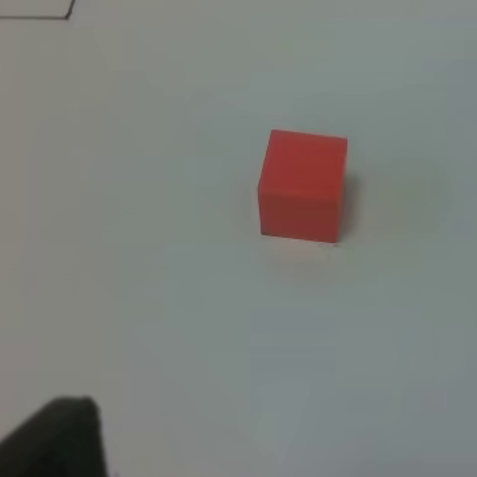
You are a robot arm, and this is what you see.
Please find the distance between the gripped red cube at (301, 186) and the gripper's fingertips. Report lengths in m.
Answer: 0.268
